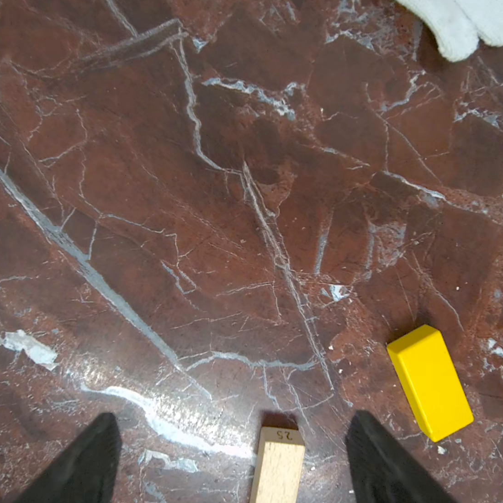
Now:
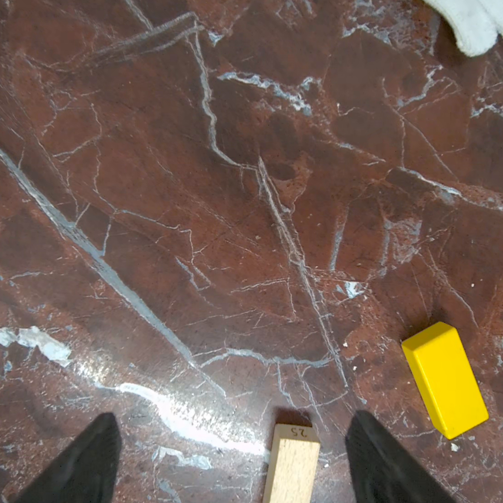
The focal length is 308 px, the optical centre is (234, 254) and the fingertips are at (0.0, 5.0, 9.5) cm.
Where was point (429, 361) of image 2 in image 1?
[413, 364]
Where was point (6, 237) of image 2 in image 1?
out of view
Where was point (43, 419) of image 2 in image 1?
[29, 422]
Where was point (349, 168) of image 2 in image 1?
[333, 173]
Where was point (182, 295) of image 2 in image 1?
[168, 299]
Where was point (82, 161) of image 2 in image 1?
[68, 166]
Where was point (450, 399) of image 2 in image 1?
[435, 402]
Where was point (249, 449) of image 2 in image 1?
[236, 452]
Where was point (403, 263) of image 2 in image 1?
[388, 266]
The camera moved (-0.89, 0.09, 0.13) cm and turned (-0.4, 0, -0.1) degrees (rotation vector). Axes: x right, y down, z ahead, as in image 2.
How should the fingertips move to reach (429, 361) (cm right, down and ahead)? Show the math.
Same point in image 1: (413, 364)
Lens distortion: small
With the camera's turn undone = (413, 364) rotated by (0.4, 0, 0.1) degrees = (412, 362)
Parallax in x = 412 - 429 = -17 px
Pixels from centre = 412 - 234 = 178 px
Depth = (focal length × move right - pixels from centre × move ahead) / parallax = (308 × (-0.89) - 178 × 0.13) / (-17) = (-274.12 - 23.14) / (-17) = -297.26 / (-17) = 17.5 cm
Right of the camera ≈ 11.1 cm
Down from the camera ≈ 5.7 cm
Offset = (right, down, depth) - fingertips = (11.1, 5.7, 17.5) - (0.0, 5.0, 9.5) = (11.1, 0.7, 8.0) cm
Between the fingers? no
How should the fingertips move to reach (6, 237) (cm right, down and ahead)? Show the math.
Same point in image 1: out of view, so can't triangulate
Depth ≈ 17.2 cm
Right of the camera = (x - centre x) × depth / focal length = (6 - 234) × 17.2 / 308 = -12.7 cm
Down from the camera = (y - centre y) × depth / focal length = (237 - 254) × 17.2 / 308 = -0.9 cm
Offset = (right, down, depth) - fingertips = (-12.7, -0.9, 17.2) - (0.0, 5.0, 9.5) = (-12.7, -5.9, 7.7) cm
Between the fingers? no
